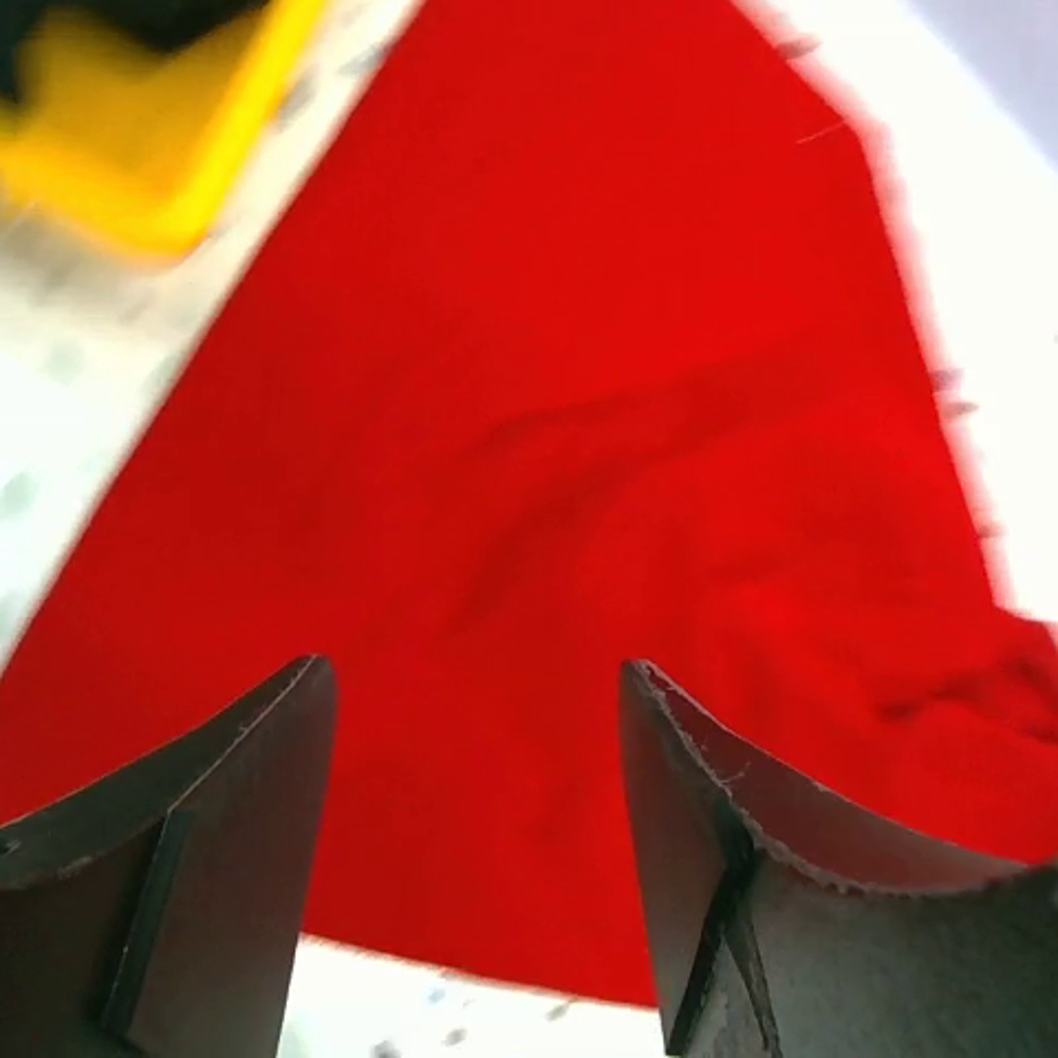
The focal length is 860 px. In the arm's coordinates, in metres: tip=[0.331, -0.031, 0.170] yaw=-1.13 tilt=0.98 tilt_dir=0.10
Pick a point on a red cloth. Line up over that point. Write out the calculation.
Red cloth: pixel (558, 397)
Spot straight below the gripper: (278, 631)
Gap right in the image ~ 0.110 m
Gap up in the image ~ 0.092 m
Image right, in the arm's axes = (cos(yaw), sin(yaw)) = (cos(-1.13), sin(-1.13)) = (0.427, -0.904)
Image up, in the arm's axes = (-sin(yaw), cos(yaw)) = (0.904, 0.427)
Move = gap right * image right + gap up * image up = 0.110 * (0.427, -0.904) + 0.092 * (0.904, 0.427) = (0.130, -0.060) m
New position = tip + move = (0.331, -0.031) + (0.130, -0.060) = (0.461, -0.091) m
Length of the move = sqrt(0.130**2 + (-0.060)**2) = 0.143 m
Lined up to begin with (within 0.02 m)? 0.143 >= 0.02, so no
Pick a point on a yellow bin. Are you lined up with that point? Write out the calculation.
Yellow bin: pixel (126, 142)
Spot straight below the gripper: (278, 631)
Gap right in the image ~ -0.052 m
Gap up in the image ~ 0.156 m
Image right, in the arm's axes = (cos(yaw), sin(yaw)) = (cos(-1.13), sin(-1.13)) = (0.427, -0.904)
Image up, in the arm's axes = (-sin(yaw), cos(yaw)) = (0.904, 0.427)
Move = gap right * image right + gap up * image up = -0.052 * (0.427, -0.904) + 0.156 * (0.904, 0.427) = (0.119, 0.114) m
New position = tip + move = (0.331, -0.031) + (0.119, 0.114) = (0.450, 0.083) m
Length of the move = sqrt(0.119**2 + 0.114**2) = 0.165 m
Lined up (within 0.02 m)? 0.165 >= 0.02, so no
